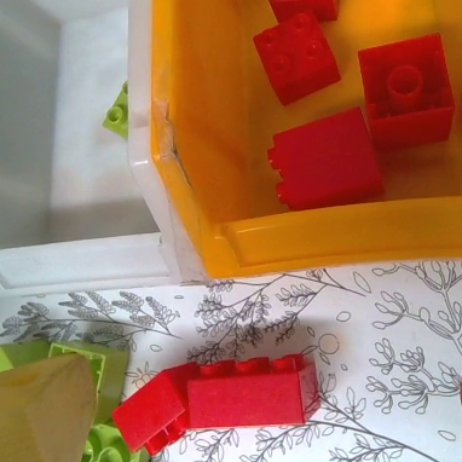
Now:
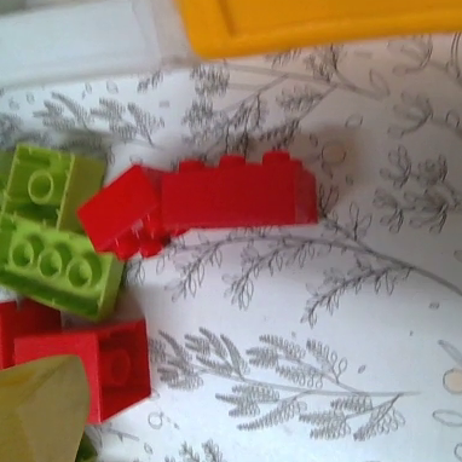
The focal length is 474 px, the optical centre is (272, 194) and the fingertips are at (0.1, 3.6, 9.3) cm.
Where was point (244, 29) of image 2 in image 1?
[251, 260]
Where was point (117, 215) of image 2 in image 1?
[149, 419]
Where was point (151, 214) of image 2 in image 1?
[179, 417]
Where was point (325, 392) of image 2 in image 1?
out of view
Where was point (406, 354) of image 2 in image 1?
out of view
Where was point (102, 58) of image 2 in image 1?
[129, 277]
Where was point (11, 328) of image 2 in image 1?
out of view
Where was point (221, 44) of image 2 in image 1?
[233, 271]
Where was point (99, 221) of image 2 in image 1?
[133, 424]
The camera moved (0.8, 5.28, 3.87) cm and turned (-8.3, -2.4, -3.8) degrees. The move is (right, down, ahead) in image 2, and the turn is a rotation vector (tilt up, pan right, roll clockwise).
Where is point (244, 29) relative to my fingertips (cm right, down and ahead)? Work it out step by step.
Match in image 1: (251, 260)
Lens distortion: small
Corrected for the turn = (251, 260) rotated by (8.3, 2.4, 3.8) degrees = (269, 190)
Parallax in y = 190 - 29 = 161 px
Pixels from centre = 190 - 194 = -4 px
Depth = (focal length · move down - pixels from centre · move ahead) / parallax = (474 · 5.28 - (-4) · 3.87) / 161 = (2502.72 - (-15.48)) / 161 = 2518.2 / 161 = 15.6 cm
Right of the camera = (x - centre x) · depth / focal length = (244 - 272) · 15.6 / 474 = -0.9 cm
Down from the camera = (y - centre y) · depth / focal length = (29 - 194) · 15.6 / 474 = -5.4 cm
From the fingertips = (right, down, depth) - fingertips = (-0.9, -5.4, 15.6) - (0.1, 3.6, 9.3) = (-1.0, -9.0, 6.3) cm
Between the fingers? no
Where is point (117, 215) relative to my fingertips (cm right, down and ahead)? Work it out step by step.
Match in image 1: (149, 419)
Lens distortion: small
Corrected for the turn = (149, 419) rotated by (8.3, 2.4, 3.8) degrees = (164, 331)
Parallax in y = 331 - 215 = 116 px
Pixels from centre = 331 - 194 = 137 px
Depth = (focal length · move down - pixels from centre · move ahead) / parallax = (474 · 5.28 - 137 · 3.87) / 116 = (2502.72 - 530.19) / 116 = 1972.53 / 116 = 17.0 cm
Right of the camera = (x - centre x) · depth / focal length = (117 - 272) · 17.0 / 474 = -5.6 cm
Down from the camera = (y - centre y) · depth / focal length = (215 - 194) · 17.0 / 474 = 0.8 cm
From the fingertips = (right, down, depth) - fingertips = (-5.6, 0.8, 17.0) - (0.1, 3.6, 9.3) = (-5.7, -2.8, 7.7) cm
Between the fingers? no
